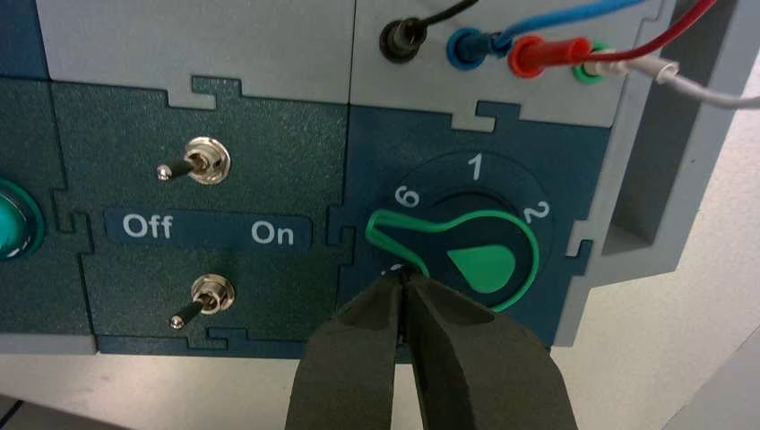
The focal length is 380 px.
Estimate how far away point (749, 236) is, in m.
0.264
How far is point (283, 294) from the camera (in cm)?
15.4
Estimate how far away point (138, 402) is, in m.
0.272
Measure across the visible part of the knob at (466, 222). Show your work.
Actual size ≈ 7.2 cm
Endpoints: (385, 197), (551, 249)
Size in the image = sqrt((551 - 385)^2 + (249 - 197)^2) = 174 px
